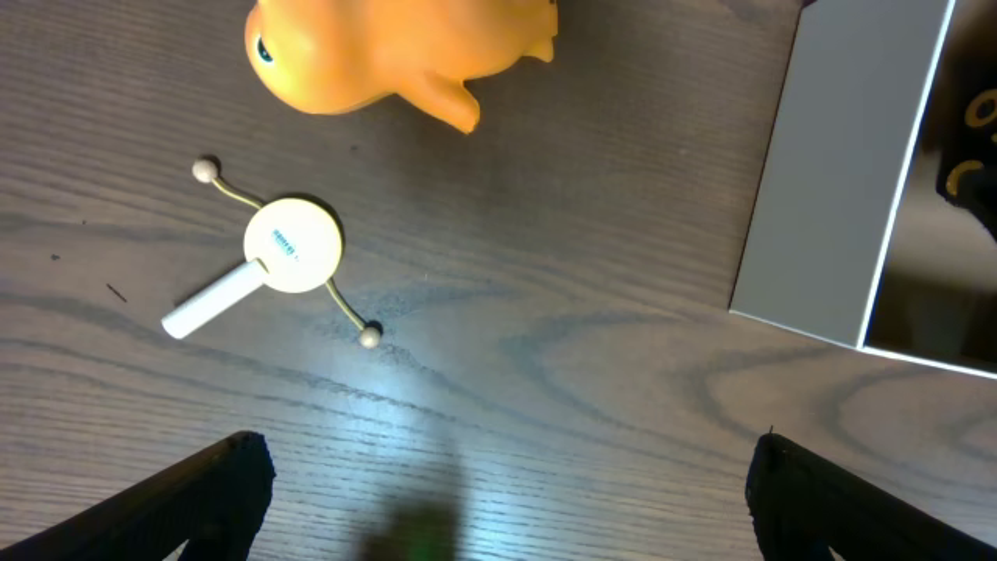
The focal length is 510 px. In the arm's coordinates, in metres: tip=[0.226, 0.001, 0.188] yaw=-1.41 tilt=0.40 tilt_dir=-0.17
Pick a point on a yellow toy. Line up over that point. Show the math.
Yellow toy: pixel (340, 53)
Where the gripper would land: (453, 311)
Error right in the image ≈ -0.050 m
Error up in the image ≈ 0.120 m
Image right, in the arm's axes = (cos(yaw), sin(yaw)) = (cos(-1.41), sin(-1.41)) = (0.160, -0.987)
Image up, in the arm's axes = (-sin(yaw), cos(yaw)) = (0.987, 0.160)
Move = error right × image right + error up × image up = -0.050 × (0.160, -0.987) + 0.120 × (0.987, 0.160) = (0.110, 0.069) m
Goal = tip + move = (0.226, 0.001) + (0.110, 0.069) = (0.336, 0.070) m
Length of the move = √(0.110² + 0.069²) = 0.130 m
Lined up before moving (within 0.02 m)? 0.130 ≥ 0.02, so no
